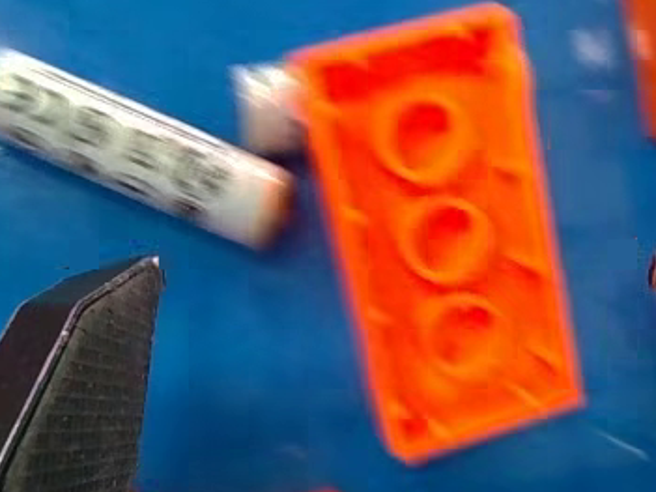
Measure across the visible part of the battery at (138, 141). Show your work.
Physical size ≈ 1.5 cm
Opposite edges: (117, 189), (152, 110)
Size in pixels = sqrt((152 - 117)^2 + (189 - 110)^2) = 86 px
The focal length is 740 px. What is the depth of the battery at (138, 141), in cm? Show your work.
Depth = focal length * physical size / size in pixels = 740 * 1.5 / 86 = 12.9 cm
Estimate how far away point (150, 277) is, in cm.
10.0
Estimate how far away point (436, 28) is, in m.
0.110
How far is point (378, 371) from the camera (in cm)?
11.2
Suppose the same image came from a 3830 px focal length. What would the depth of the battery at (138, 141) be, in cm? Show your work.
Depth = focal length * physical size / size in pixels = 3830 * 1.5 / 86 = 66.8 cm
